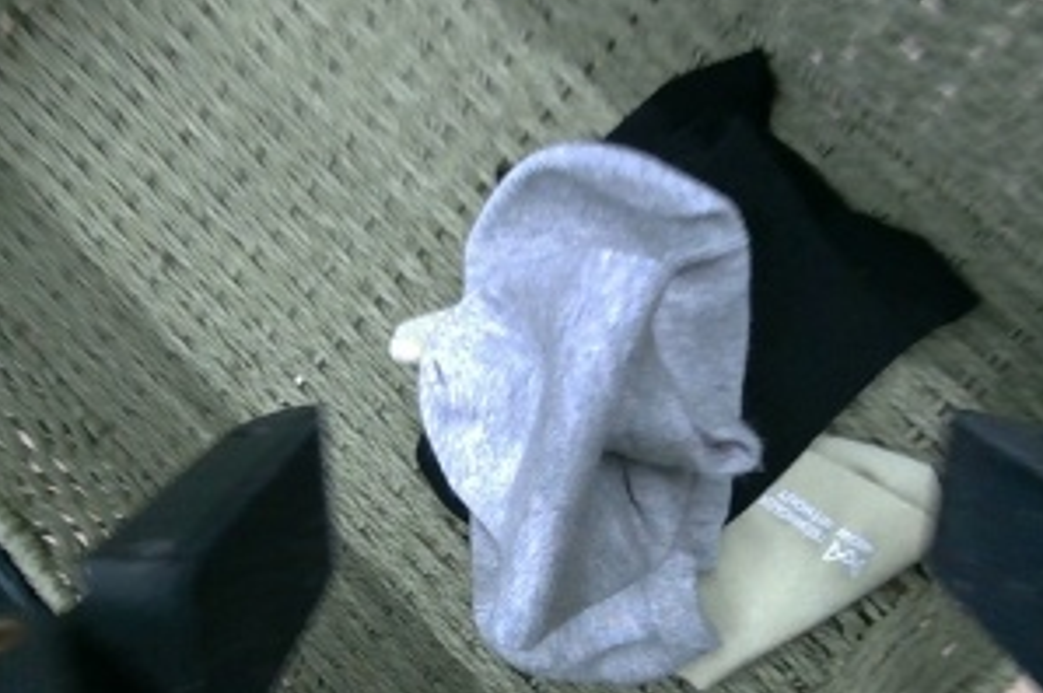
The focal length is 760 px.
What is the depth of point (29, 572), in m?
0.197
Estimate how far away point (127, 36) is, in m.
0.283
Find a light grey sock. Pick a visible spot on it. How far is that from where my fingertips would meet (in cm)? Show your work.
Where the fingertips would meet: pixel (622, 442), depth ≈ 11.2 cm
Light grey sock: pixel (582, 362), depth ≈ 14.0 cm
Forward = object depth - fingertip depth = 14.0 - 11.2 = 2.8 cm
Right of the fingertips ≈ -0.5 cm
Down from the fingertips ≈ -1.3 cm
Distance = sqrt(forward^2 + right^2 + down^2) = sqrt(2.8^2 + (-0.5)^2 + (-1.3)^2) = 3.1 cm
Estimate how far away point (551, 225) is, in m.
0.189
